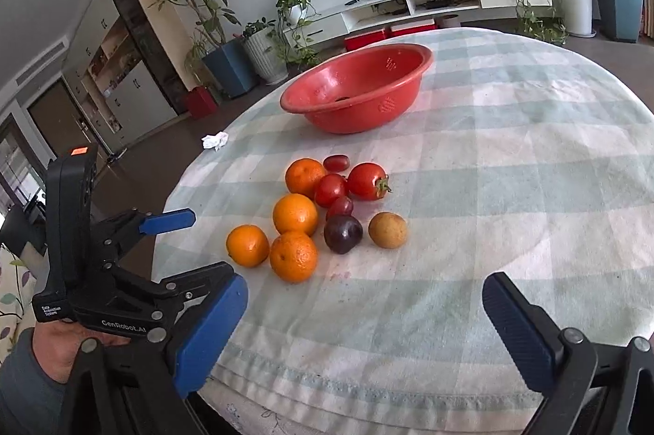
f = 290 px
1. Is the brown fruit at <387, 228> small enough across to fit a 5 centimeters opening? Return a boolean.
True
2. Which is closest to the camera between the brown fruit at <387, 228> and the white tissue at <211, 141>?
The brown fruit.
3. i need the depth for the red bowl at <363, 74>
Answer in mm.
406 millimeters.
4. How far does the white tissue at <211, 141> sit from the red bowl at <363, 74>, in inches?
11.0 inches.
